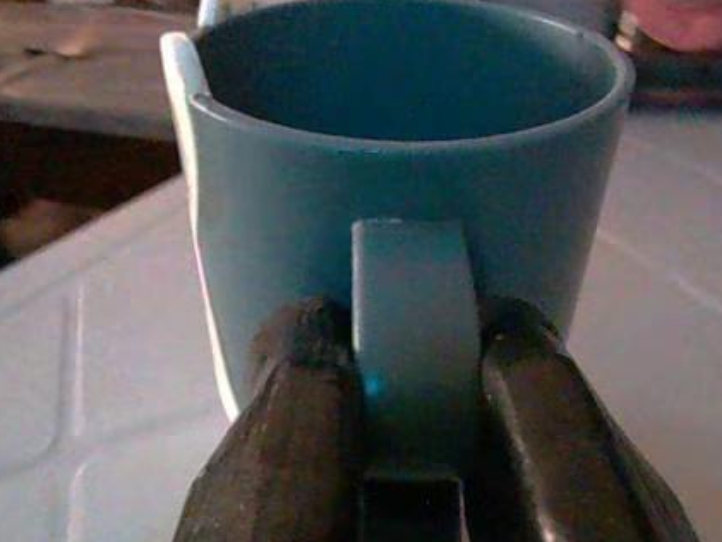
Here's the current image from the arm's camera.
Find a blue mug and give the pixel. <402, 179>
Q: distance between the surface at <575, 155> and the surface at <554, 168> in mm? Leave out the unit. 5
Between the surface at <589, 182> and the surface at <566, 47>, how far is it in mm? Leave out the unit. 44
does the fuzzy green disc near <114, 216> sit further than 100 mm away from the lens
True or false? Not found
